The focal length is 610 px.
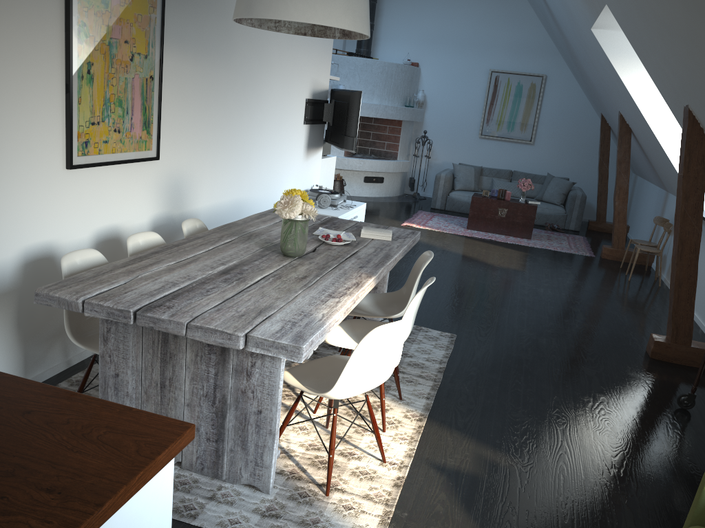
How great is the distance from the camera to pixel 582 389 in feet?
13.0

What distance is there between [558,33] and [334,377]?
25.9 ft

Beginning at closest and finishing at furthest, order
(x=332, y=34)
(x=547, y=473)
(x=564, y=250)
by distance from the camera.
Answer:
(x=547, y=473)
(x=332, y=34)
(x=564, y=250)

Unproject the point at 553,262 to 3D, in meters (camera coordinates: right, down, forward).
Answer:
(2.44, -0.01, 7.41)

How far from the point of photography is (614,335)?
5.06 metres

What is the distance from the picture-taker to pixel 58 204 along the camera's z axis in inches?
124

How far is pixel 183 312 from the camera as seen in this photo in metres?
2.35

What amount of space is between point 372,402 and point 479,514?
99 cm

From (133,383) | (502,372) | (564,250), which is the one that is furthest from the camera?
(564,250)

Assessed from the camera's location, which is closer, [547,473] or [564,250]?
[547,473]

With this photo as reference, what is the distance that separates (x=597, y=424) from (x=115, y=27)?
11.4 ft

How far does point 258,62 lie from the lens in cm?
508

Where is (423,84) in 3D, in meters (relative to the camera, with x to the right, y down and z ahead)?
(1.29, -3.28, 11.18)

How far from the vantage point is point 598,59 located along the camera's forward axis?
681cm

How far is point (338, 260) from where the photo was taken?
3360 mm

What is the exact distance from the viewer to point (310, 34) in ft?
11.2

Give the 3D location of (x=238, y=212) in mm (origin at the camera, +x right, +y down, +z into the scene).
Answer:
(-976, -439, 5228)

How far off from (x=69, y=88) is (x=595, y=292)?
17.2 ft

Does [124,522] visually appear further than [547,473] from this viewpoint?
No

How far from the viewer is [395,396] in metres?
3.55

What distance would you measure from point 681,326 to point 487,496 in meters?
2.64

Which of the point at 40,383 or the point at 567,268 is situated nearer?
the point at 40,383

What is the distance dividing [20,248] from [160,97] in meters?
1.33
